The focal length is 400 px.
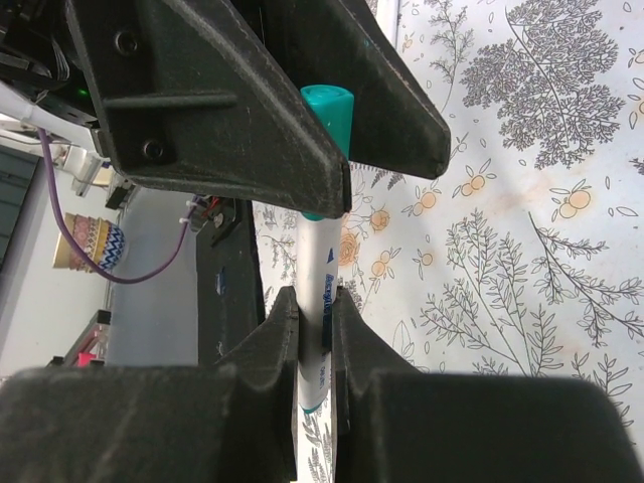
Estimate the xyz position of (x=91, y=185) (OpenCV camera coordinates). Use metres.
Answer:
(-0.808, -0.210, 1.368)

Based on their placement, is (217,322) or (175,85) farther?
(217,322)

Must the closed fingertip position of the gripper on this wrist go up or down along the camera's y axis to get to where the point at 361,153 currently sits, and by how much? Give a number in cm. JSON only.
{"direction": "up", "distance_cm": 4.7}

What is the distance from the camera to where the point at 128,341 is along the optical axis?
0.69 m

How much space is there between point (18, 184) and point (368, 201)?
2721 mm

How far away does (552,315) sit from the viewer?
0.643 feet

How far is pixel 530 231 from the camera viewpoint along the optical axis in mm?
216

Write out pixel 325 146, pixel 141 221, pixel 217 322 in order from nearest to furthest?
pixel 325 146, pixel 217 322, pixel 141 221

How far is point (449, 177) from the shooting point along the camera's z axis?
267 millimetres

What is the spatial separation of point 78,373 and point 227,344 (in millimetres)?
411

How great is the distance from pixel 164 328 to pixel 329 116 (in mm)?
560

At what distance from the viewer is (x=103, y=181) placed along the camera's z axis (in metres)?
1.40

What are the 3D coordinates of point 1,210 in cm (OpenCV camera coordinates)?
(-181.2, -19.8, 220.6)

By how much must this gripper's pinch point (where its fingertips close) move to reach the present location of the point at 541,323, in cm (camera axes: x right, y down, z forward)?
(11.2, 2.0, 4.9)

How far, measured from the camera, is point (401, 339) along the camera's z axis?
259 mm

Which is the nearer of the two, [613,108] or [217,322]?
[613,108]

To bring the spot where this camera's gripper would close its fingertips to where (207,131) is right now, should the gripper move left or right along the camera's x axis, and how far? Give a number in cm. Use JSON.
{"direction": "left", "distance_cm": 2.9}

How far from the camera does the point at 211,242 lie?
0.53 meters

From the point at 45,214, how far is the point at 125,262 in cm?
192.1

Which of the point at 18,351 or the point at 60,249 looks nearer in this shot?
the point at 60,249

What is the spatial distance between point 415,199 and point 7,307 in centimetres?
247.8

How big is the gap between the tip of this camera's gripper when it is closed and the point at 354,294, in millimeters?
157

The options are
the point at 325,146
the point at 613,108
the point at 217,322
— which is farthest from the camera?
the point at 217,322

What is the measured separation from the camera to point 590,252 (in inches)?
7.53

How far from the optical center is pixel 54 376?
34mm

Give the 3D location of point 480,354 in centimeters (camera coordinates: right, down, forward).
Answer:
(8.8, 6.0, 21.8)

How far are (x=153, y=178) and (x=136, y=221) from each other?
0.83 m
